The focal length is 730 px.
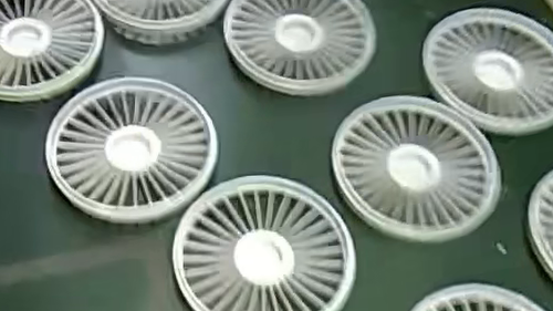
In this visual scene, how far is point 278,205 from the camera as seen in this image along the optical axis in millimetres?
392

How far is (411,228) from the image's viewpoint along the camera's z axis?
380 mm

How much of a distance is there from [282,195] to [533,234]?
0.134 m

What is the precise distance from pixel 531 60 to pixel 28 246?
31.5 cm

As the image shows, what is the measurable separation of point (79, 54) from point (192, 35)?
0.071 metres

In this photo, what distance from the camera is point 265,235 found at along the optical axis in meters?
0.374

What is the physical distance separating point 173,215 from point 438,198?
142 mm

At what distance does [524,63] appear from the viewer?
45.3cm

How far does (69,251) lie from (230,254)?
85 mm

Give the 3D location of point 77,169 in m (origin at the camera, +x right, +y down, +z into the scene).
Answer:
(-0.107, 0.008, 0.386)

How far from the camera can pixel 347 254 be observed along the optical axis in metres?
0.370

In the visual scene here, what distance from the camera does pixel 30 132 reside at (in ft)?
1.338

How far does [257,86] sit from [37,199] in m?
0.147

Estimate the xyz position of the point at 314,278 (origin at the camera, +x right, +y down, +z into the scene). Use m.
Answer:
(0.019, 0.062, 0.364)

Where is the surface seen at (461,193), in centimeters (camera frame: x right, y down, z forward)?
(10.0, 2.1, 39.8)

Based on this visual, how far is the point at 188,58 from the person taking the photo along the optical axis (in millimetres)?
458

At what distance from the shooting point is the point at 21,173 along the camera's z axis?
39.2 cm

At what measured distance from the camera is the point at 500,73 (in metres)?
0.451
